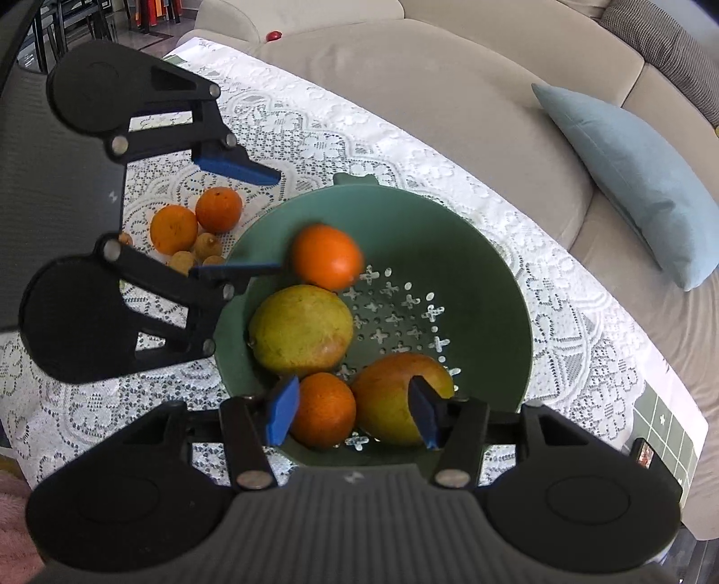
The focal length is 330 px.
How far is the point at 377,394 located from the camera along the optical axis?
0.195 metres

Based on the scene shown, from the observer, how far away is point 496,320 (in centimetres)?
22.2

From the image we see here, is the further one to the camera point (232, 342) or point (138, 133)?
point (232, 342)

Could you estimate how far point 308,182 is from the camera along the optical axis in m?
0.335

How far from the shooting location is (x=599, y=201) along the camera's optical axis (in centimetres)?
44.5

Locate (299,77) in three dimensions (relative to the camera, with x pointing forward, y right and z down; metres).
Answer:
(0.471, -0.092, -0.381)

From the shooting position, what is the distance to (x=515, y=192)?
1.312 feet

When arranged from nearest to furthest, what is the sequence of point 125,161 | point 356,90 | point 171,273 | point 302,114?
point 125,161 → point 171,273 → point 302,114 → point 356,90

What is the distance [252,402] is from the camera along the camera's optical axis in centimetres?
9.7

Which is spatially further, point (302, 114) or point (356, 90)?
point (356, 90)

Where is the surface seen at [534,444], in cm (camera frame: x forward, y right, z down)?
(6.5, 4.2, 3.3)

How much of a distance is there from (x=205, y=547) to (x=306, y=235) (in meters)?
0.203

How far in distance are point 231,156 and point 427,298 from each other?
0.194 m

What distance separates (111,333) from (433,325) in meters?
0.236

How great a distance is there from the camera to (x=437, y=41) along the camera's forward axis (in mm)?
616

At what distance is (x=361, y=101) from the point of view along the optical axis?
43.8cm

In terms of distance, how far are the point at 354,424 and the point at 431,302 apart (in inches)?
5.02

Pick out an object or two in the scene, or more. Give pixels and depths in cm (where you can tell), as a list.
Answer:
- lace tablecloth (405, 148)
- green colander (485, 270): 22.8 cm
- light blue cushion (638, 180)
